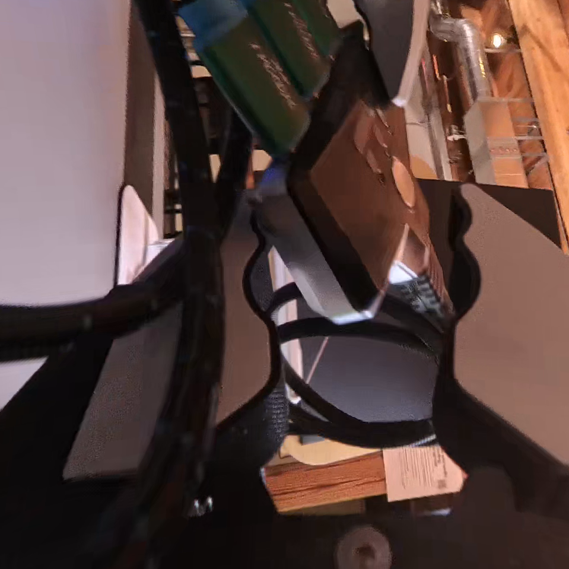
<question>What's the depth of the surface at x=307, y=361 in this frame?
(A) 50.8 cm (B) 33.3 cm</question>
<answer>(A)</answer>
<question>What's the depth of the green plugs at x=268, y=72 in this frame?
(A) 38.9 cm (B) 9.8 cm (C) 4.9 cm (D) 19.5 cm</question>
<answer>(B)</answer>
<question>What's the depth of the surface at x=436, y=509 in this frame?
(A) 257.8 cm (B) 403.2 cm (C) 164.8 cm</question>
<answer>(A)</answer>
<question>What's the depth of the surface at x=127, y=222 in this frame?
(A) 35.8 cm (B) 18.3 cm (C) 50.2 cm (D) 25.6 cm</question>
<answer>(C)</answer>
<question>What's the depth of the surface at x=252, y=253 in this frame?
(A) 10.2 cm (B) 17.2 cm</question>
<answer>(A)</answer>
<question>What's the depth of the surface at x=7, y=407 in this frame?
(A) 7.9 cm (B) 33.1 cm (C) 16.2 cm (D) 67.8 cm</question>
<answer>(A)</answer>
